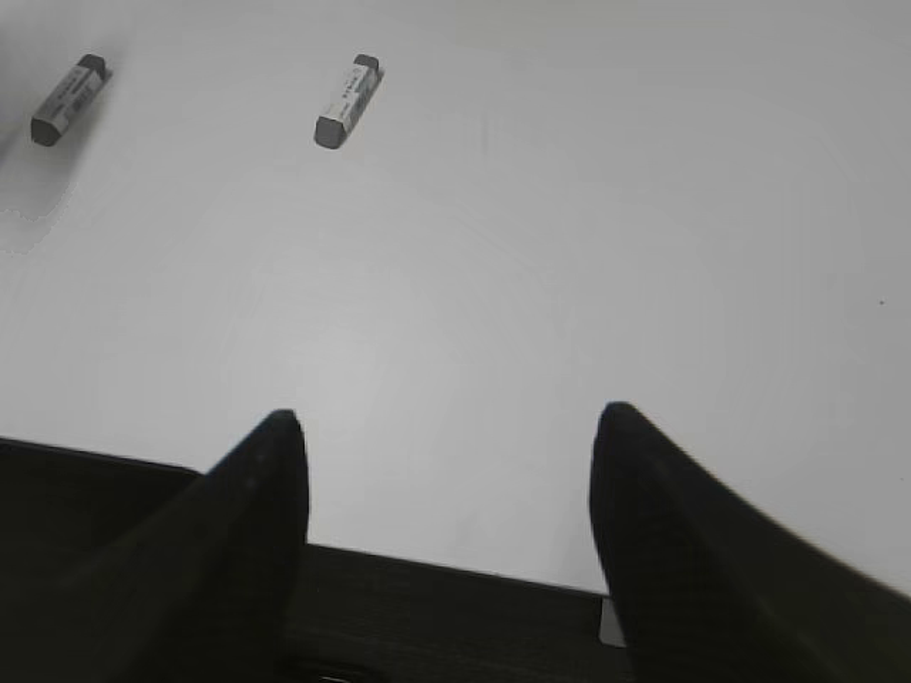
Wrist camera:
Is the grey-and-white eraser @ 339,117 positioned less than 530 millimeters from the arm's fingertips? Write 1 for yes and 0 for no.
1

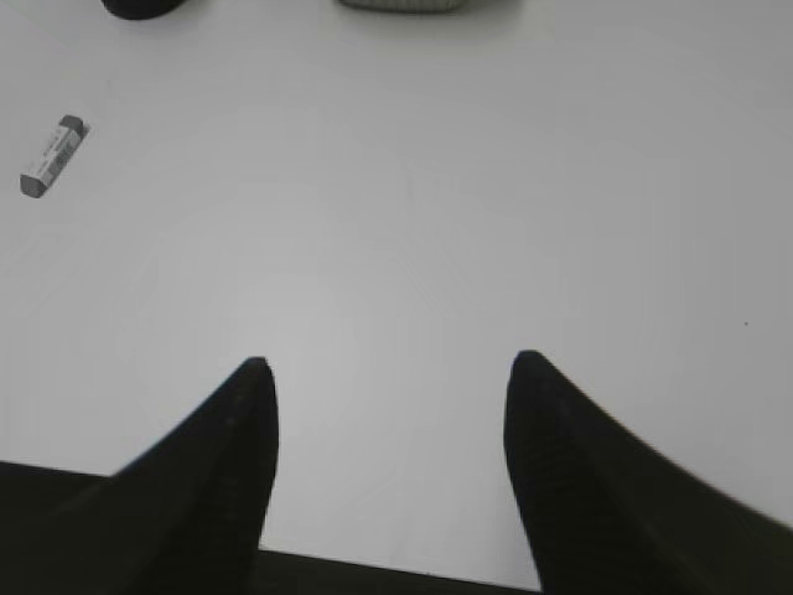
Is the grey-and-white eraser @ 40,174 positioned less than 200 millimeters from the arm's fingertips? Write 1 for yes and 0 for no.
0

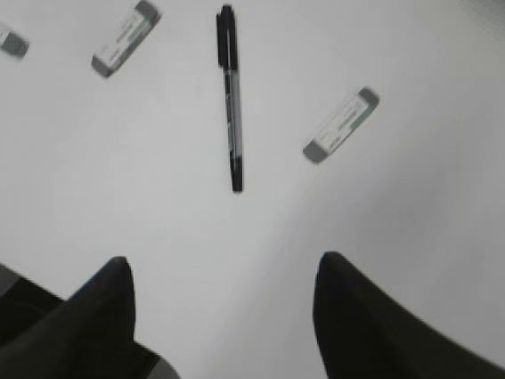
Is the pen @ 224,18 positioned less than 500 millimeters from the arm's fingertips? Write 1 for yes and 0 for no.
1

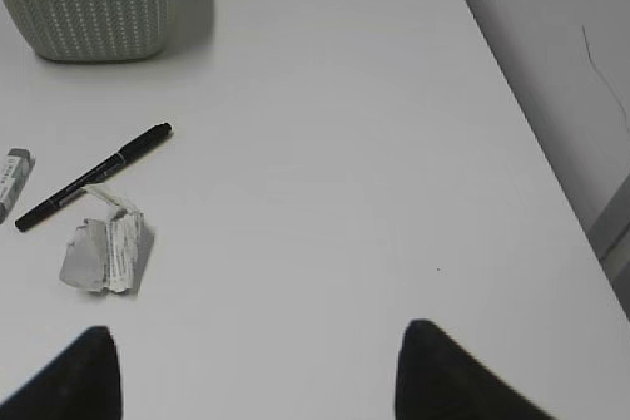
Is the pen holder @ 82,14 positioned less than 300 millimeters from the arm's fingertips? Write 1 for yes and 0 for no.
0

